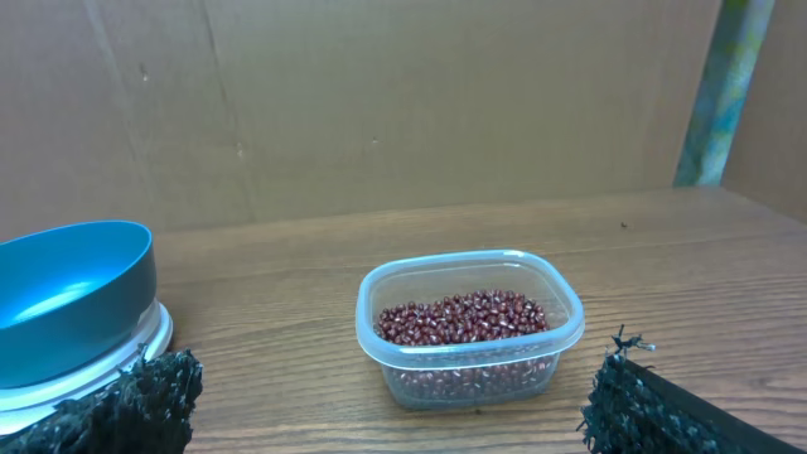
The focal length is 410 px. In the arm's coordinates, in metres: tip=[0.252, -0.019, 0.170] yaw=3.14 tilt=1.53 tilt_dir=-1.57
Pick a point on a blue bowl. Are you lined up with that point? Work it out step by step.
Blue bowl: pixel (77, 269)
Going straight down, the gripper lands: below the image
Error right in the image ≈ -0.321 m
Error up in the image ≈ 0.258 m
Image right, in the arm's axes = (cos(yaw), sin(yaw)) = (cos(3.14), sin(3.14)) = (-1.000, 0.002)
Image up, in the arm's axes = (-sin(yaw), cos(yaw)) = (-0.002, -1.000)
Move = error right * image right + error up * image up = -0.321 * (-1.000, 0.002) + 0.258 * (-0.002, -1.000) = (0.320, -0.259) m
Target = tip + move = (0.252, -0.019) + (0.320, -0.259) = (0.572, -0.278) m
Length of the move = sqrt(0.320^2 + (-0.259)^2) = 0.412 m
Lined up (within 0.02 m)? 0.412 >= 0.02, so no
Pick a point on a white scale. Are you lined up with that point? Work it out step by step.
White scale: pixel (29, 401)
Going straight down, the gripper lands: below the image
Error right in the image ≈ -0.274 m
Error up in the image ≈ 0.131 m
Image right, in the arm's axes = (cos(yaw), sin(yaw)) = (cos(3.14), sin(3.14)) = (-1.000, 0.002)
Image up, in the arm's axes = (-sin(yaw), cos(yaw)) = (-0.002, -1.000)
Move = error right * image right + error up * image up = -0.274 * (-1.000, 0.002) + 0.131 * (-0.002, -1.000) = (0.274, -0.132) m
Target = tip + move = (0.252, -0.019) + (0.274, -0.132) = (0.526, -0.151) m
Length of the move = sqrt(0.274^2 + (-0.132)^2) = 0.304 m
Lined up (within 0.02 m)? 0.304 >= 0.02, so no
